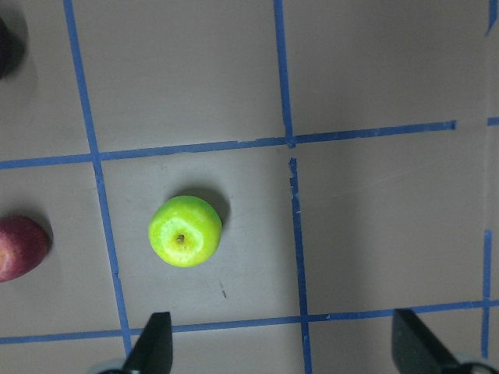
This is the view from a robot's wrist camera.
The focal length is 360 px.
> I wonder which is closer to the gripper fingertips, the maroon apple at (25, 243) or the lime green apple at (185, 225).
Between the maroon apple at (25, 243) and the lime green apple at (185, 225), the closer to the fingers is the lime green apple.
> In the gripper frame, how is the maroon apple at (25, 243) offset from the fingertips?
Using the gripper's own axes, the move from the fingertips to the maroon apple at (25, 243) is 27.9 cm left, 3.6 cm down and 25.6 cm forward.
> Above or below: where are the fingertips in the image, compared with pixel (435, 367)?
In the image, the fingertips are above pixel (435, 367).
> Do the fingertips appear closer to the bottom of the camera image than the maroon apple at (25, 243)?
Yes.
